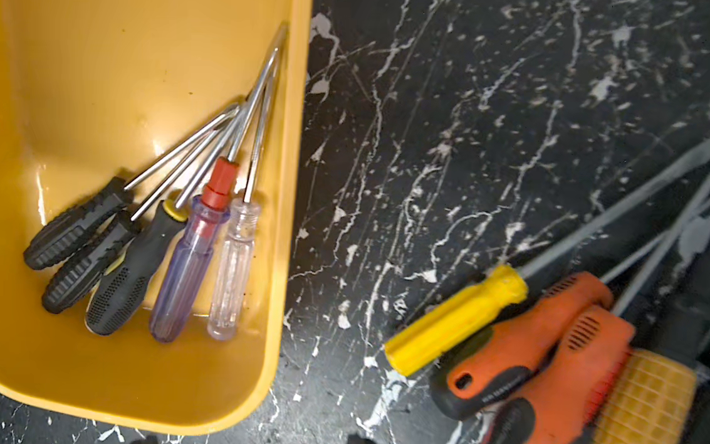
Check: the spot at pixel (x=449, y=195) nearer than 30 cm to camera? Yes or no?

Yes

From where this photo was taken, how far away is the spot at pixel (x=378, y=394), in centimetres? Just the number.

23.2

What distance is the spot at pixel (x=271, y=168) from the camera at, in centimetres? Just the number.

21.6

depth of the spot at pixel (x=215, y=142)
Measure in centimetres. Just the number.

21.0

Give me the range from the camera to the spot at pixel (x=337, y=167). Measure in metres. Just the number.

0.230

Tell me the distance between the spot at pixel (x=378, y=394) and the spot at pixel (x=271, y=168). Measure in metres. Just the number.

0.124

